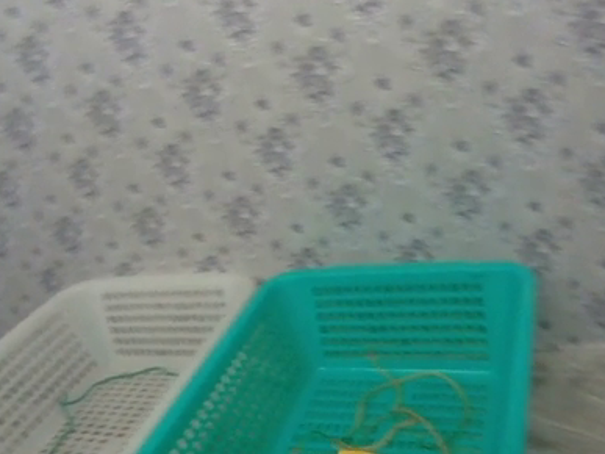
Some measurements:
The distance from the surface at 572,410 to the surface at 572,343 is 4 inches.
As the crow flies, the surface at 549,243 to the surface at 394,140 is 7 inches.
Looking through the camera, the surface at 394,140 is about 22 inches away.
